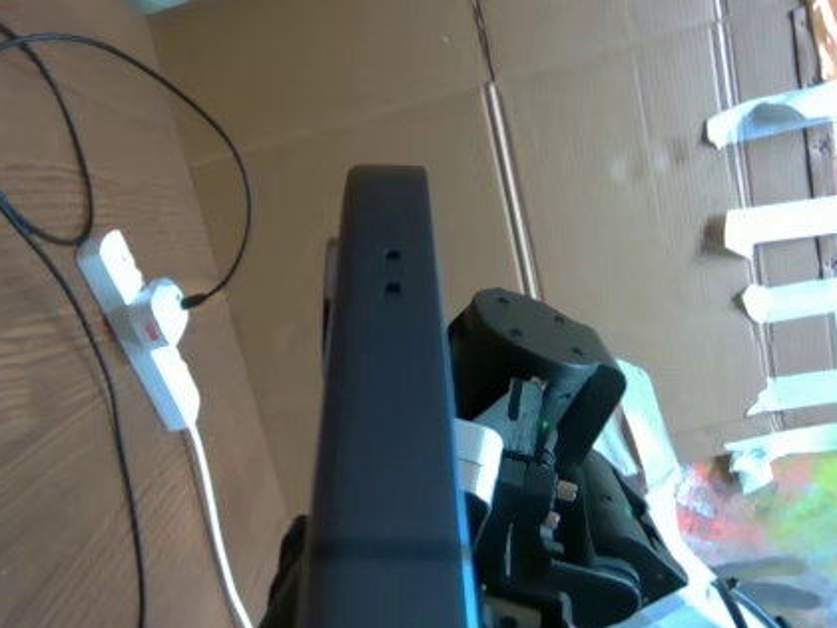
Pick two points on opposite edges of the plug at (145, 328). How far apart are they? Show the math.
True span ~ 6.3 cm
Endpoints: (121, 342), (182, 309)
Span in pixels = sqrt((182 - 121)**2 + (342 - 309)**2) = 69 px
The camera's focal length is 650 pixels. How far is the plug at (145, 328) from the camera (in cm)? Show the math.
Distance = focal length * true span / span in pixels = 650 * 6.3 / 69 = 59.3 cm
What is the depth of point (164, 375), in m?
0.619
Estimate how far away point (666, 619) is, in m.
0.324
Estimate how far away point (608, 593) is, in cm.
28.1
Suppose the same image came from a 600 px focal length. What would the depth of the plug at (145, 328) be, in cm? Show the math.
Distance = focal length * true span / span in pixels = 600 * 6.3 / 69 = 54.8 cm
